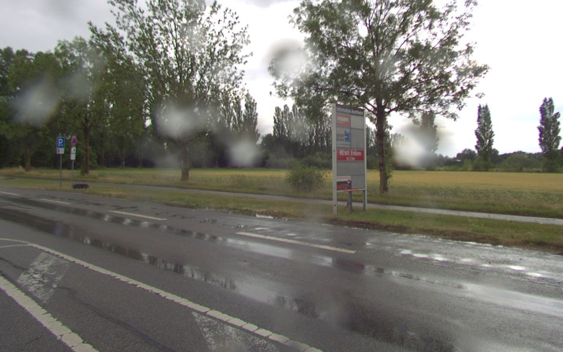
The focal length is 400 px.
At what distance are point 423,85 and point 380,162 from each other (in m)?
3.97

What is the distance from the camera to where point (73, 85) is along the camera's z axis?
32.1 m

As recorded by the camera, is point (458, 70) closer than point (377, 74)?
No

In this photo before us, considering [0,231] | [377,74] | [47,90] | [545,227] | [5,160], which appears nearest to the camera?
[0,231]

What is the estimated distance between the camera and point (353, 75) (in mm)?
17749

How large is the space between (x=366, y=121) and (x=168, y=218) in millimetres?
6936

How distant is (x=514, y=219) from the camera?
36.5 ft

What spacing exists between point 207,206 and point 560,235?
36.2ft

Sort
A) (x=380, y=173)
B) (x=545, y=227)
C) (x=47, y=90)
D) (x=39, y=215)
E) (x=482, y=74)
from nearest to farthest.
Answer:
(x=545, y=227) → (x=39, y=215) → (x=482, y=74) → (x=380, y=173) → (x=47, y=90)

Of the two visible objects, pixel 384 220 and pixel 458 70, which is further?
pixel 458 70

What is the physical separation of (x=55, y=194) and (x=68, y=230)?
138 inches

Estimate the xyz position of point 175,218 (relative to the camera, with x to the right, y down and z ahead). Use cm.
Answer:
(-296, 114, 1119)

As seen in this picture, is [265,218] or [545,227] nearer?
[545,227]

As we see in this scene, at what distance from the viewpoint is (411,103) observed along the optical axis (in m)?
17.8

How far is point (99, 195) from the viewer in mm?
19719

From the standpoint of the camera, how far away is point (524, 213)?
44.6ft

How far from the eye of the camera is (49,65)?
1450 inches

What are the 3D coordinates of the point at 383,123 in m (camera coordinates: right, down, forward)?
(4.75, -2.39, 18.43)

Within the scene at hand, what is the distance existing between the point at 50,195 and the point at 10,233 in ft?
39.7

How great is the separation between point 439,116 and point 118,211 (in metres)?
13.5

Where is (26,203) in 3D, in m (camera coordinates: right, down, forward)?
(-9.26, 0.98, 14.41)

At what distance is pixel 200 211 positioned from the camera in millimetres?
12897

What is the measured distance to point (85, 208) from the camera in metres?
13.2
